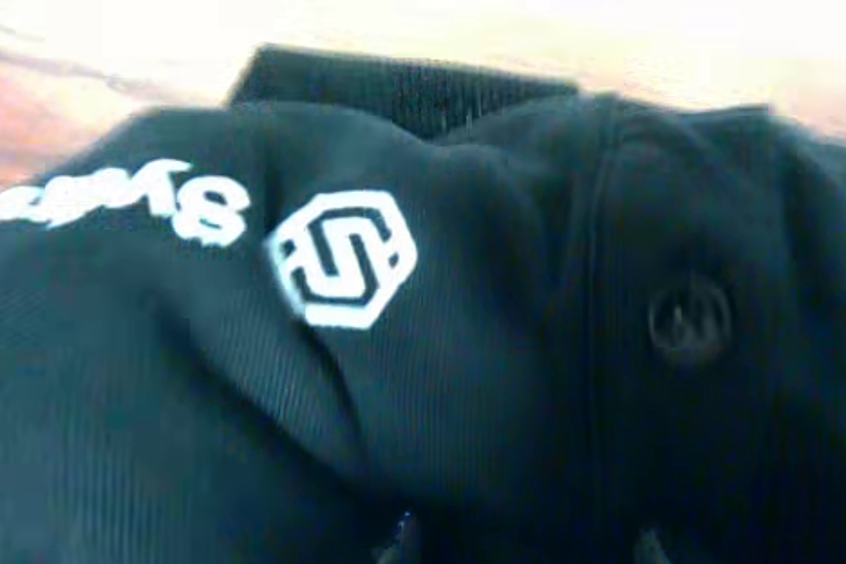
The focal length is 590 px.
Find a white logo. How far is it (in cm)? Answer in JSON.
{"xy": [340, 246], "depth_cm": 9.7}
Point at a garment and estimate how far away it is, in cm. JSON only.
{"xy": [449, 358], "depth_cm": 9.4}
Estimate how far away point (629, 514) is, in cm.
9.6
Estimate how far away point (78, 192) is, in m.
0.10
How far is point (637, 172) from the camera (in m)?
0.11
